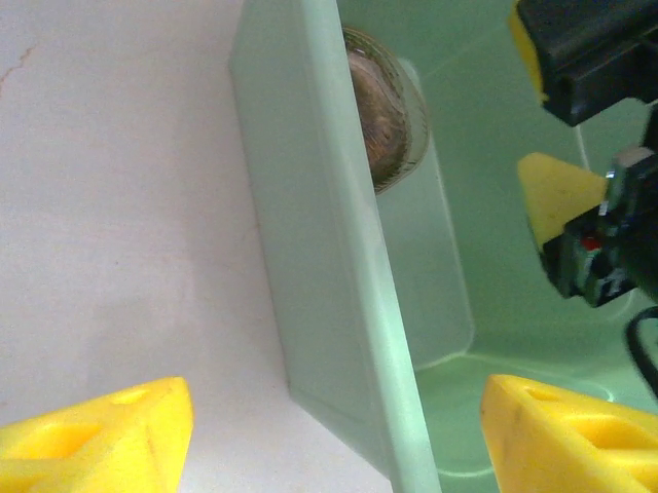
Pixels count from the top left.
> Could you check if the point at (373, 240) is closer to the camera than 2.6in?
Nope
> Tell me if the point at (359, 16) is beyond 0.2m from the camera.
Yep
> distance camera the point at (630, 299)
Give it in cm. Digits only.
28.7
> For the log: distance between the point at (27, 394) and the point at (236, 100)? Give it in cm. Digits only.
25.3
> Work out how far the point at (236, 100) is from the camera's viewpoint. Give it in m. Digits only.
0.331
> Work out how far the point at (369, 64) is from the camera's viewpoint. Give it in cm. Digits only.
36.8
